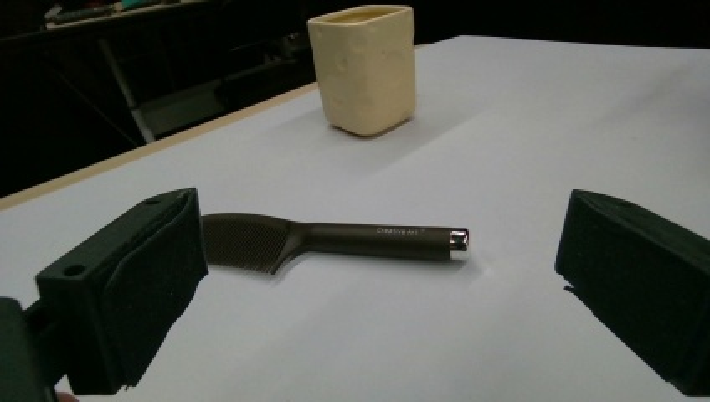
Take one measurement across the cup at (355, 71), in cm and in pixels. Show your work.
True size ≈ 9.9 cm
Edges: (315, 73), (414, 69)
Size in pixels = √((414 − 315)² + (73 − 69)²) = 99 px
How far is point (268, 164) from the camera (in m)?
0.353
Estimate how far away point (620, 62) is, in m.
0.467
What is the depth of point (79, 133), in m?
1.513
